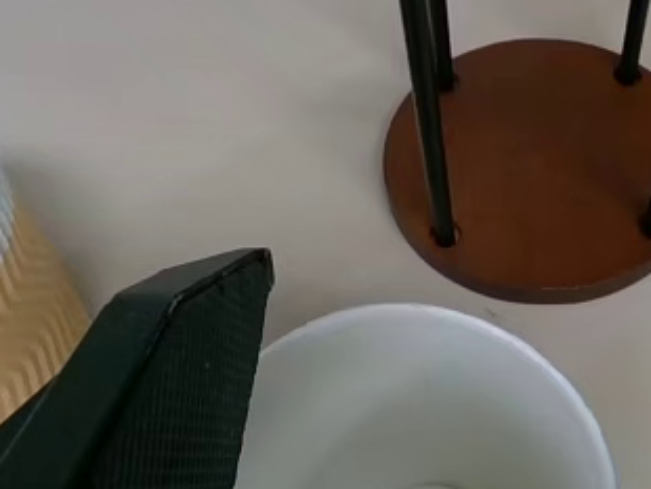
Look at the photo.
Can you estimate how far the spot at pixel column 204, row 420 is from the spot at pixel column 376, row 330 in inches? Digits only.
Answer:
3.2
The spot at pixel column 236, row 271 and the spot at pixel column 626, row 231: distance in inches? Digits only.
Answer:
7.0
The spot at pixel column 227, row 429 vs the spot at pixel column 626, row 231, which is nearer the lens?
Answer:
spot at pixel column 227, row 429
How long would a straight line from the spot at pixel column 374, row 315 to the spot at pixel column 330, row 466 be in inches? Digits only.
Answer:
2.0
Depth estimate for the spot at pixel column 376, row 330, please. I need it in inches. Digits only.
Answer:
6.4
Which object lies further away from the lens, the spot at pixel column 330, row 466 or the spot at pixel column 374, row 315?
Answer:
spot at pixel column 330, row 466
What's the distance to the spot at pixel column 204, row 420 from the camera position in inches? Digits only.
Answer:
3.3
